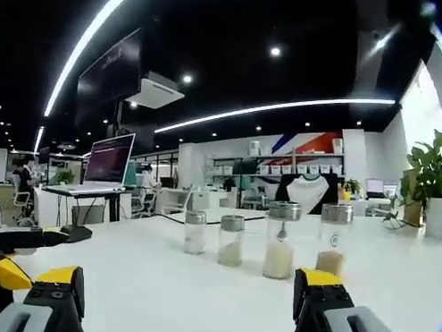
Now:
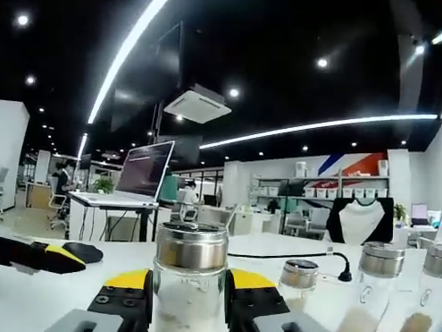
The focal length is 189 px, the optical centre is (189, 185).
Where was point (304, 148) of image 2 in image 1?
[258, 128]
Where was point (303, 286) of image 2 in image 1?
[236, 230]
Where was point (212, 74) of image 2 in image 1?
[166, 62]
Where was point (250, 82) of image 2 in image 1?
[203, 69]
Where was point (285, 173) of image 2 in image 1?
[239, 152]
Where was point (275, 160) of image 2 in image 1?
[228, 140]
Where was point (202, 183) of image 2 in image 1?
[157, 166]
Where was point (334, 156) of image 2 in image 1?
[288, 135]
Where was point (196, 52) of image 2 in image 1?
[152, 41]
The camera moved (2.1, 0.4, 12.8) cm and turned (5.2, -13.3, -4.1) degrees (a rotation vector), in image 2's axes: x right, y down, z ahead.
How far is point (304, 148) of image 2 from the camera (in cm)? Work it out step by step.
Match in image 1: (258, 128)
Lens distortion: too large to triangulate
Depth by eye ≈ 449.3 cm
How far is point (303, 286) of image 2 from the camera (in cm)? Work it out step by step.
Match in image 1: (236, 230)
Lens distortion: too large to triangulate
Depth by eye ≈ 15.4 cm
